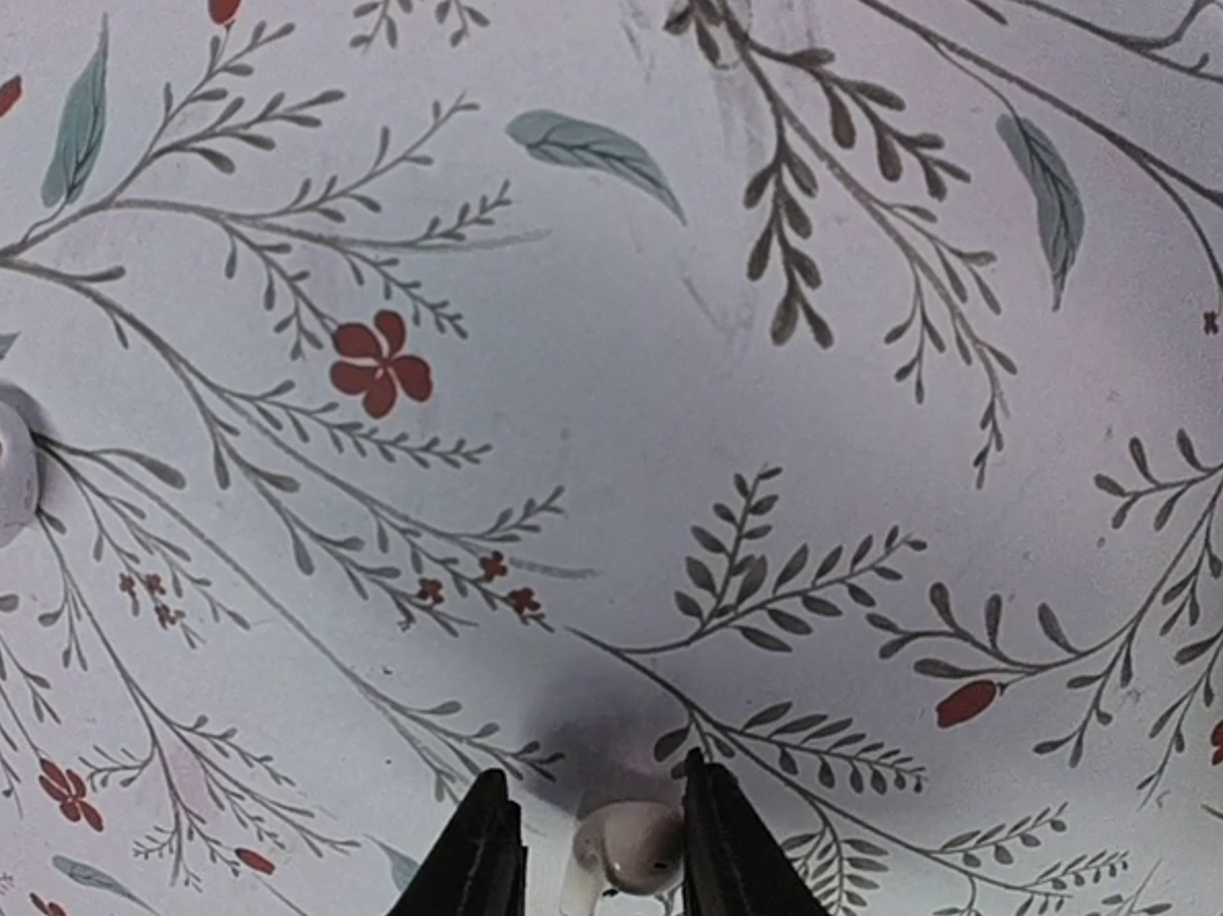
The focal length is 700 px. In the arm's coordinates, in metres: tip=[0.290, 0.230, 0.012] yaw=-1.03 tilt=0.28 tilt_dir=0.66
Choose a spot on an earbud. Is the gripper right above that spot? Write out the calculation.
Earbud: pixel (626, 847)
Spot straight below the gripper: (601, 796)
Offset right in the picture ≈ 0.003 m
Offset up in the picture ≈ -0.002 m
Picture right, in the arm's axes = (cos(yaw), sin(yaw)) = (cos(-1.03), sin(-1.03)) = (0.515, -0.857)
Picture up, in the arm's axes = (-sin(yaw), cos(yaw)) = (0.857, 0.515)
Move = offset right × picture right + offset up × picture up = 0.003 × (0.515, -0.857) + (-0.002) × (0.857, 0.515) = (0.000, -0.004) m
Goal = tip + move = (0.290, 0.230) + (0.000, -0.004) = (0.290, 0.226) m
Length of the move = √(0.000² + (-0.004)²) = 0.004 m
Lined up (within 0.02 m)? 0.004 < 0.02, so yes
